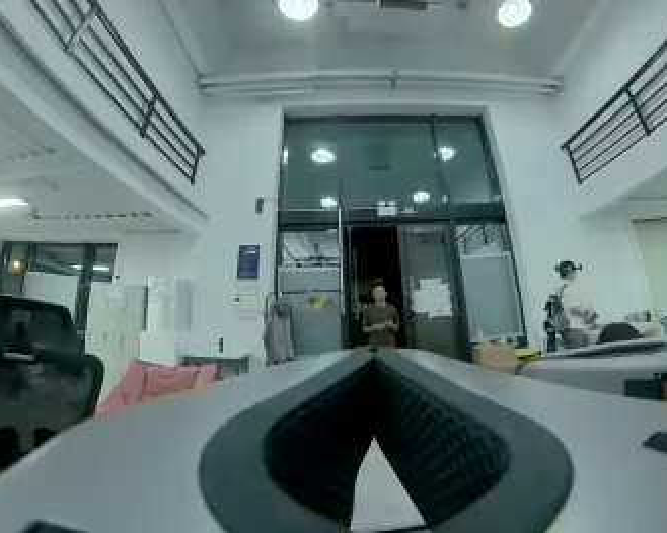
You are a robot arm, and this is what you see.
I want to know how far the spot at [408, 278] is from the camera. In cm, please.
Roughly 431.6 centimeters.
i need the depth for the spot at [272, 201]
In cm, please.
428.7 centimeters, roughly.
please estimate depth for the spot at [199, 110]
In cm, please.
Approximately 436.0 centimeters.
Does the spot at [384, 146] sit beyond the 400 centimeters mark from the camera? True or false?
True
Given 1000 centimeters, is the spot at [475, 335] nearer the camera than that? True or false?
True
